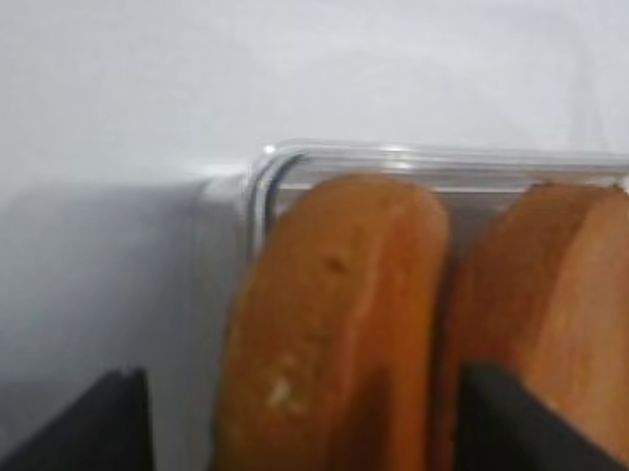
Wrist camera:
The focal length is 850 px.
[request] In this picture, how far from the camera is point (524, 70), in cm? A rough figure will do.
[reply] Roughly 21 centimeters from the viewpoint.
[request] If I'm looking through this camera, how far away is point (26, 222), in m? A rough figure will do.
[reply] The camera is 0.16 meters from point (26, 222).
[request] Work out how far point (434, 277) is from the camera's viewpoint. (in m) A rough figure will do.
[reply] Maybe 0.15 meters.
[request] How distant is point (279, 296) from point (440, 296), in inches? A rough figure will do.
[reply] Looks like 2 inches.
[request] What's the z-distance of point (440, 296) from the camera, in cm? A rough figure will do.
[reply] Its depth is about 15 centimeters.
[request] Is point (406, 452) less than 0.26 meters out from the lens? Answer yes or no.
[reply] Yes
